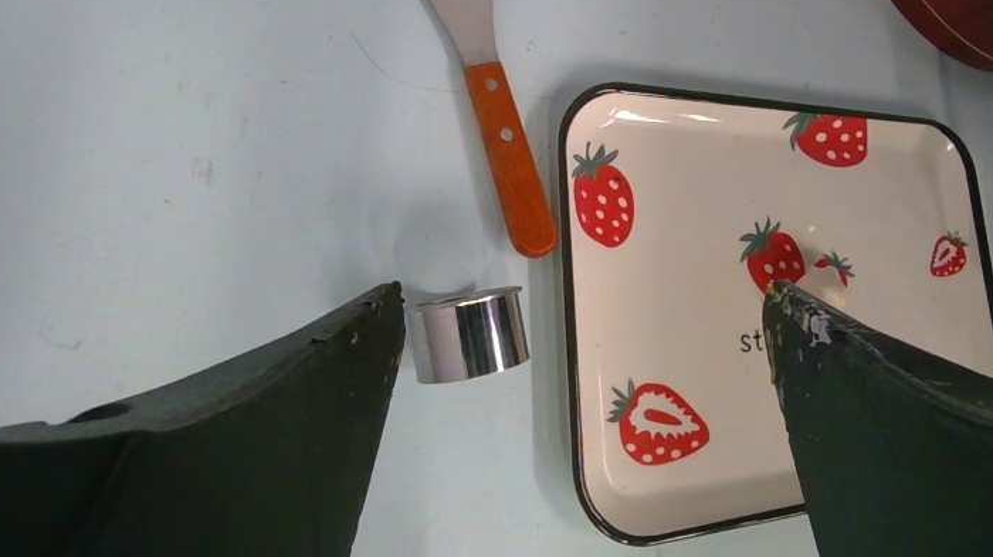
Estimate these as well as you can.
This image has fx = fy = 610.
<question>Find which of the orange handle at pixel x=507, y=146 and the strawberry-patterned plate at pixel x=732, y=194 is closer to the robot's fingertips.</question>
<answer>orange handle</answer>
